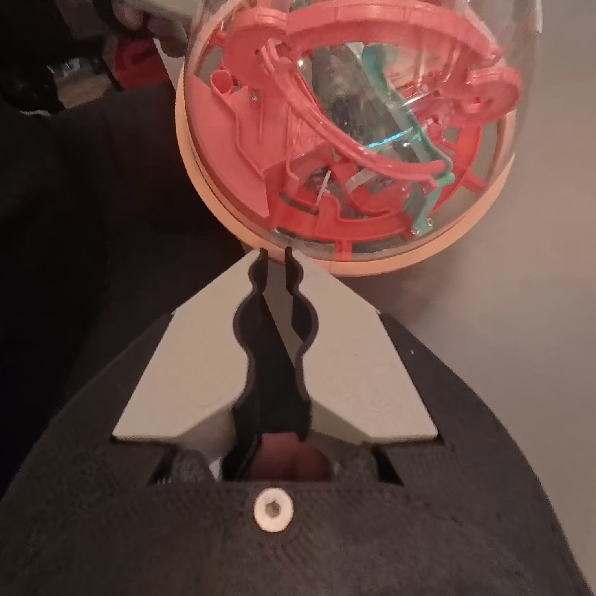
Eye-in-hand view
Question: Distance of the maze ball located at column 348, row 95 from the lens? Reply in plain English.
Answer: 10.9 centimetres or so.

Question: Say how far the maze ball located at column 348, row 95 is from the surface at column 111, row 132. Reply in plain English.
Answer: About 34.5 centimetres.

Question: What is the distance between the camera and the surface at column 535, row 73? Reply in plain English.
Answer: The surface at column 535, row 73 sits about 26.0 centimetres away.

